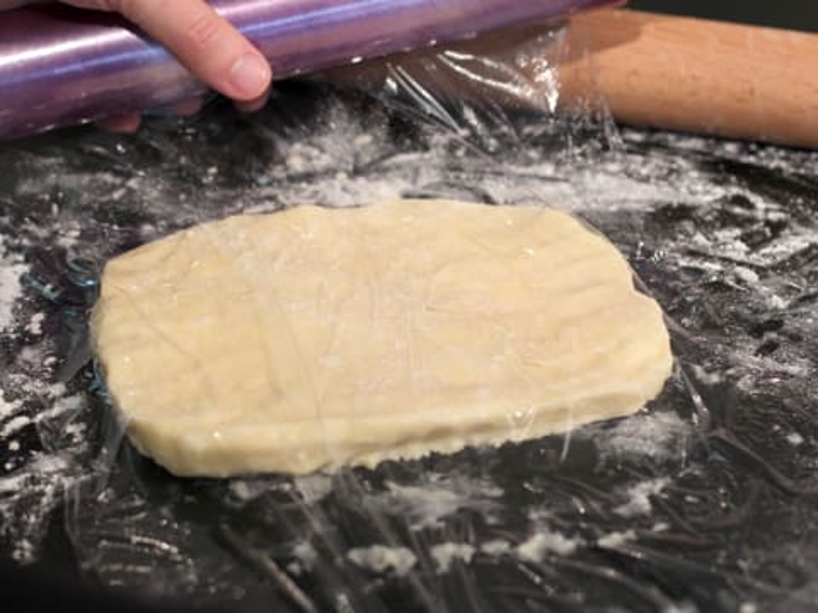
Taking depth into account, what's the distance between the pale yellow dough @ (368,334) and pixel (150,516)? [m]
about 0.098 m
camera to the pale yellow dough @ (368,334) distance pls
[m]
about 0.567 m
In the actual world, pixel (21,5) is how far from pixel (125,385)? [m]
about 0.185 m
